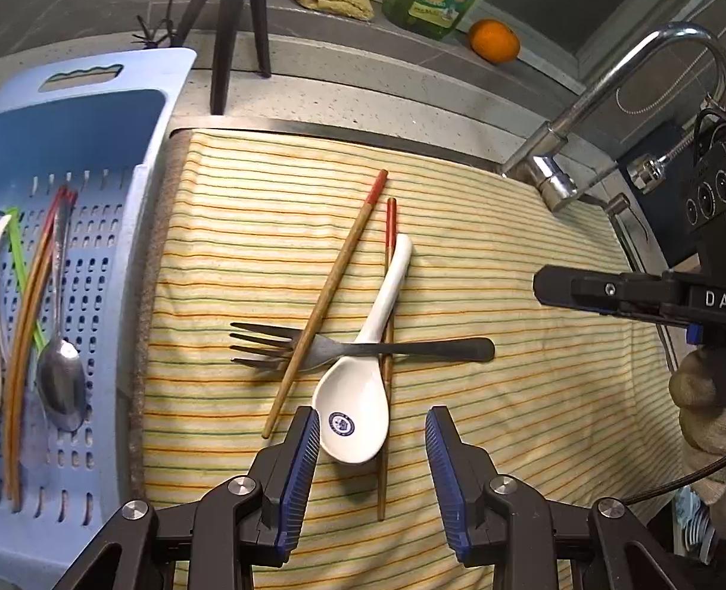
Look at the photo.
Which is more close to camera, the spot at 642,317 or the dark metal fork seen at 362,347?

spot at 642,317

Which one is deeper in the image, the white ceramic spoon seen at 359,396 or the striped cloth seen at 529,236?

striped cloth

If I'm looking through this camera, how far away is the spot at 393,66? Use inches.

15.2

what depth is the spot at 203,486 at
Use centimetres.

15.0

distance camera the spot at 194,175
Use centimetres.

22.1

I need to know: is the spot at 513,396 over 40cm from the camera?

No

